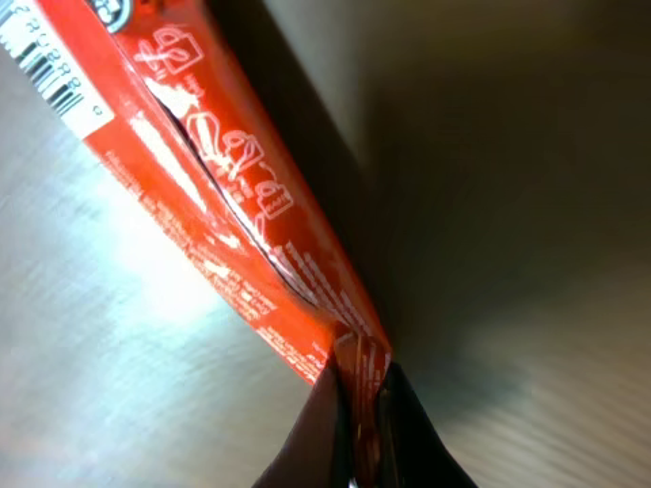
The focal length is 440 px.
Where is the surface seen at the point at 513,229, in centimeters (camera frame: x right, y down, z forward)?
(3.5, -0.3, 8.0)

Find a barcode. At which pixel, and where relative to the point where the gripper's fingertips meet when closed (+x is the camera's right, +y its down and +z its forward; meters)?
[53, 63], offset (-0.044, -0.060, -0.031)

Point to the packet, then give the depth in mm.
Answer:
[195, 176], 68 mm

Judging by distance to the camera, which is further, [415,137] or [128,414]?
[128,414]

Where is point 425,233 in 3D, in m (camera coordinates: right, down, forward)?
(0.019, -0.002, 0.082)

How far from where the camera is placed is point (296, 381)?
106mm

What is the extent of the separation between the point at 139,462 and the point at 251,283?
8.8cm

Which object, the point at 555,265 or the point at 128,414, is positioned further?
the point at 128,414

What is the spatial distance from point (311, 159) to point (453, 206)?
0.088ft

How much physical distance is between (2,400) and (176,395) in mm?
47

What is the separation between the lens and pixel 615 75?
6.3cm

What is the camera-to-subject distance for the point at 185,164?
6.7 cm

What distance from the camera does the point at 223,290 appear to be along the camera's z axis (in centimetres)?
8.2

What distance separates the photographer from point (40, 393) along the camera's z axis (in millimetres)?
117

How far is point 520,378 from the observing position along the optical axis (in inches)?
3.97

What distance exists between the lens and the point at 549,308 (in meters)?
0.089

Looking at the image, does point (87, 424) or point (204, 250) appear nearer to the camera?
point (204, 250)

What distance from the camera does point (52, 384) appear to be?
0.376 ft

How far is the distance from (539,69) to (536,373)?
69 mm
